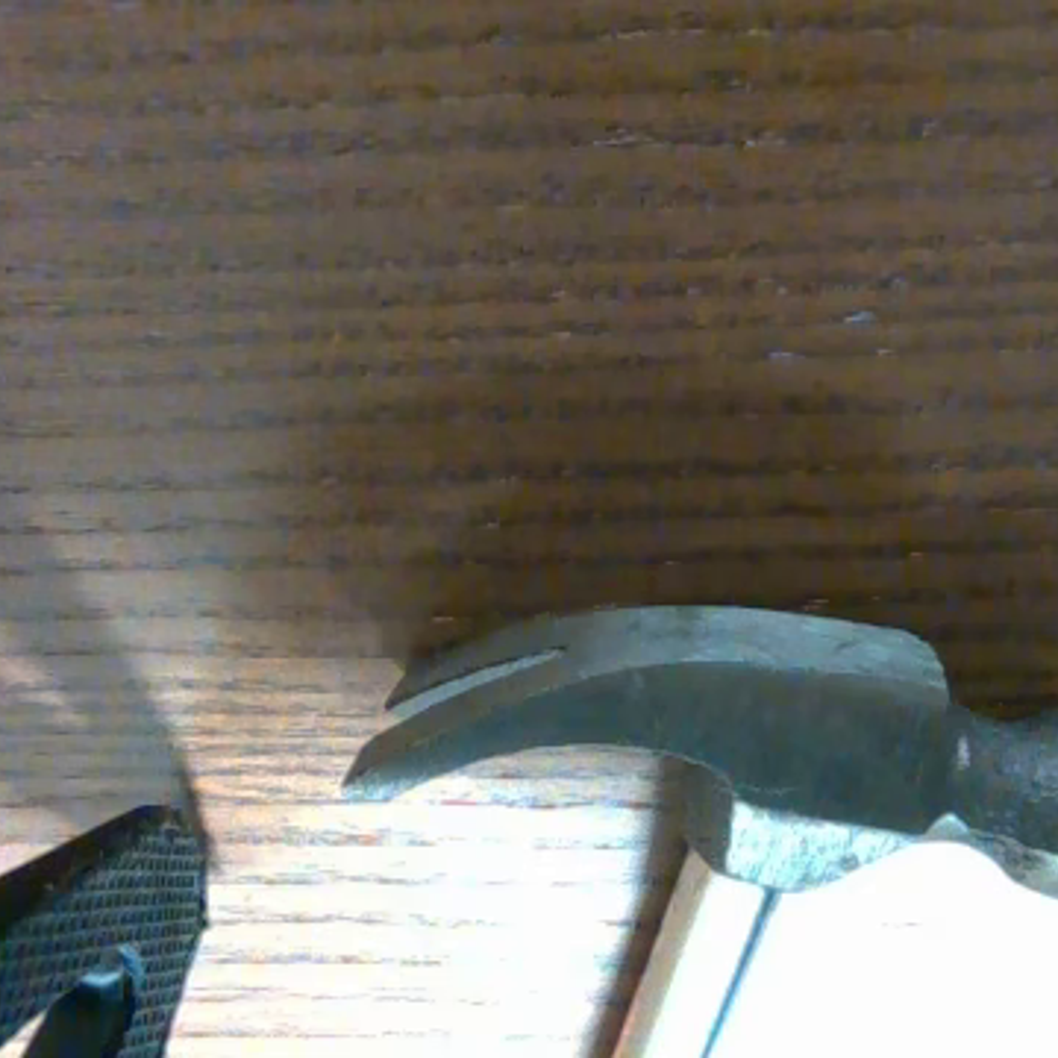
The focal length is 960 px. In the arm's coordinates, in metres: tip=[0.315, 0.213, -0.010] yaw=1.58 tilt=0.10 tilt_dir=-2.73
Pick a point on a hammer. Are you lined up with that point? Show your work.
Hammer: pixel (850, 768)
Where the gripper would land: (661, 860)
Gap right in the image: about 0.015 m
Gap up in the image: about 0.021 m
Image right, in the arm's axes = (cos(yaw), sin(yaw)) = (cos(1.58), sin(1.58)) = (-0.009, 1.000)
Image up, in the arm's axes = (-sin(yaw), cos(yaw)) = (-1.000, -0.009)
Move = gap right * image right + gap up * image up = 0.015 * (-0.009, 1.000) + 0.021 * (-1.000, -0.009) = (-0.021, 0.015) m
New position = tip + move = (0.315, 0.213) + (-0.021, 0.015) = (0.294, 0.228) m
Length of the move = sqrt((-0.021)^2 + 0.015^2) = 0.026 m
Lined up (within 0.02 m)? 0.026 >= 0.02, so no
